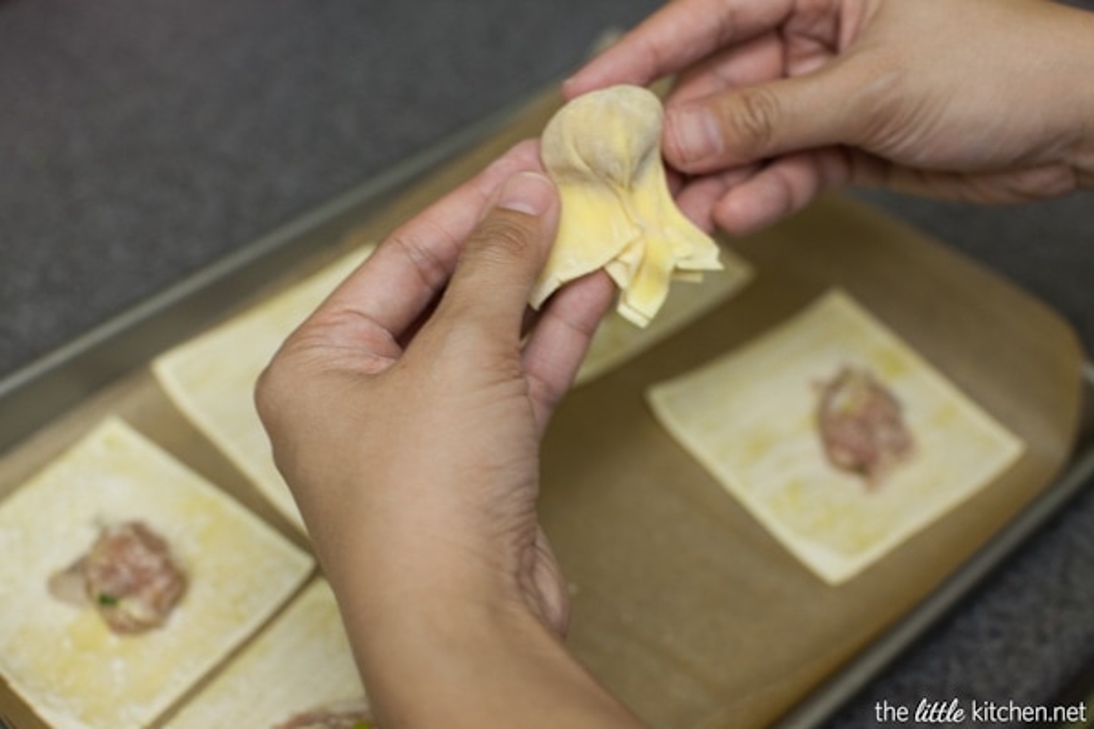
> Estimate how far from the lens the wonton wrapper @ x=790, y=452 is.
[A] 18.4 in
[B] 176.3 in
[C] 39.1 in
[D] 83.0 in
A
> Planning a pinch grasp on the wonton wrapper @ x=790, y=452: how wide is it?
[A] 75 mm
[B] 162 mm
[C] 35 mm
A
